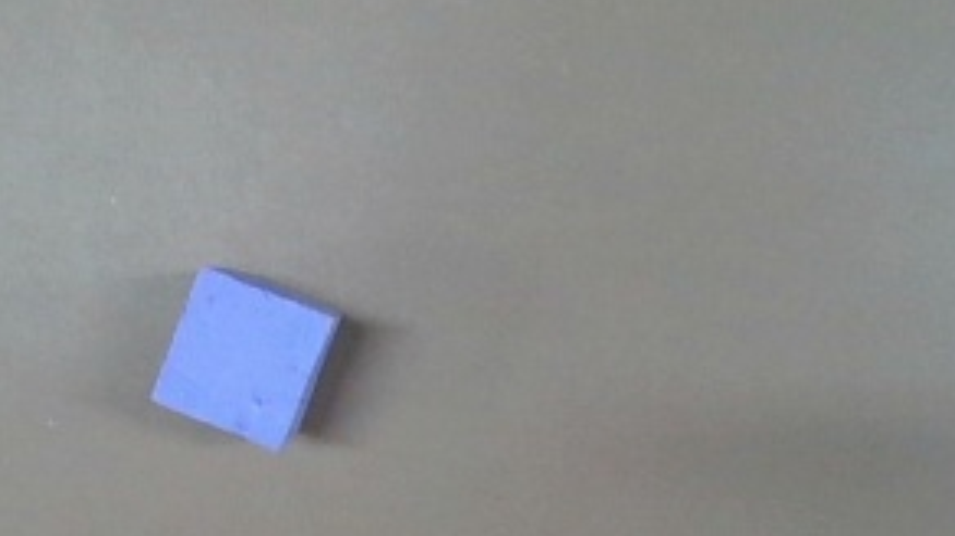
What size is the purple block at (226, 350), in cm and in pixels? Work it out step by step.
True size: about 6.1 cm
Edge pixels: (178, 332), (316, 385)
Size in pixels = sqrt((316 - 178)^2 + (385 - 332)^2) = 148 px
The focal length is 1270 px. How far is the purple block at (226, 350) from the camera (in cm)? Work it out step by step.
Distance from the camera = focal length * true size / size in pixels = 1270 * 6.1 / 148 = 52.3 cm
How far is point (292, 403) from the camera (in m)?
0.523
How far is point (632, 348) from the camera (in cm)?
57.1
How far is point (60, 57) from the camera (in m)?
0.572
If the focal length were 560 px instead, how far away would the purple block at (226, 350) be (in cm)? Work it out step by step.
Distance from the camera = focal length * true size / size in pixels = 560 * 6.1 / 148 = 23.1 cm
